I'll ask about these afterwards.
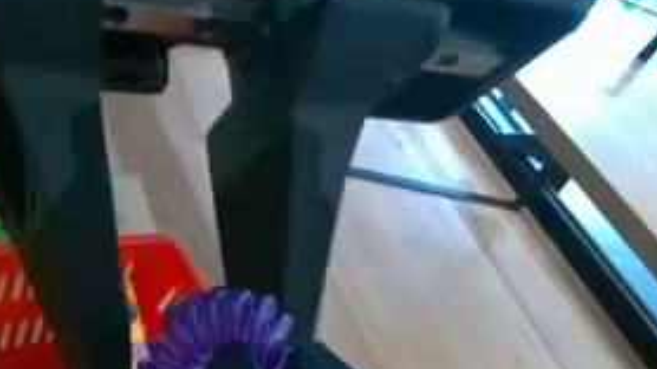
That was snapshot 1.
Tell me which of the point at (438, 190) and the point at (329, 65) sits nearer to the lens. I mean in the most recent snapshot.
The point at (329, 65)

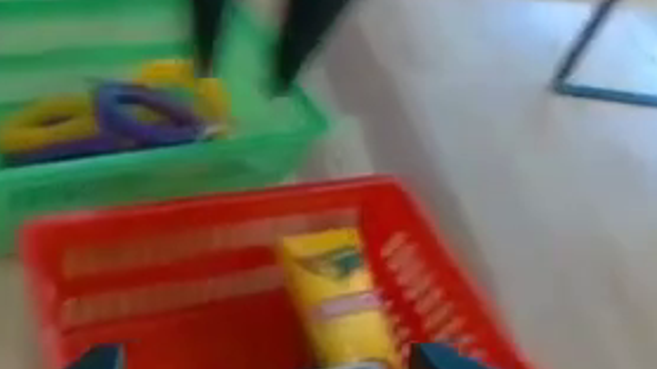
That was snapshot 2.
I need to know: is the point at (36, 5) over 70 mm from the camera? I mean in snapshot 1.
Yes

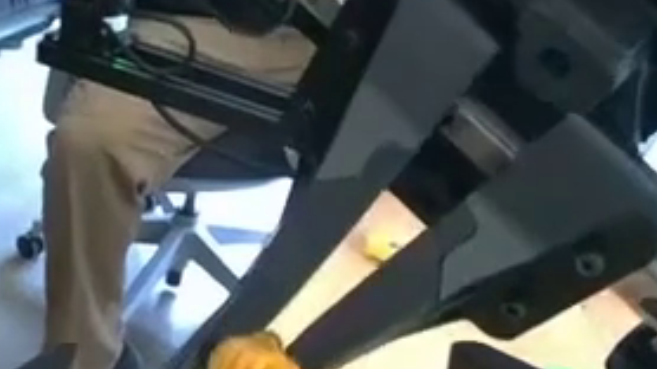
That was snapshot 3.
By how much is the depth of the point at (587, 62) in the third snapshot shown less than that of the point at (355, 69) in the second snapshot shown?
309 mm

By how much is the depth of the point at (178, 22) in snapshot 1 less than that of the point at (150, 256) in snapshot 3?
1556 mm

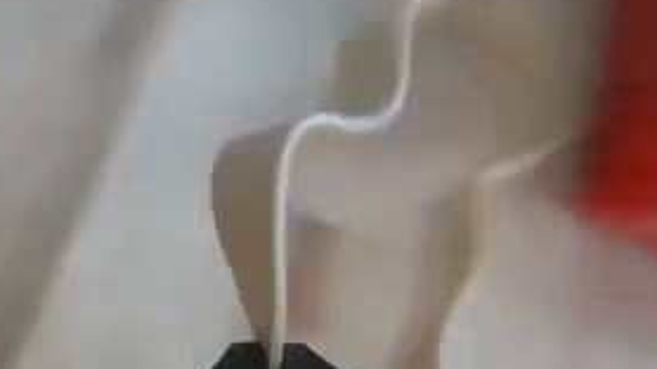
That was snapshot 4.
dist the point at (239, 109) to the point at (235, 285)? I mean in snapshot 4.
39 mm

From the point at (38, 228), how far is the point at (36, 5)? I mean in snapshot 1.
35 mm

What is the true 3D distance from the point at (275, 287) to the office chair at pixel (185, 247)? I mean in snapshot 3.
1629 mm

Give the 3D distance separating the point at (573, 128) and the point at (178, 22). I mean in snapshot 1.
286 mm

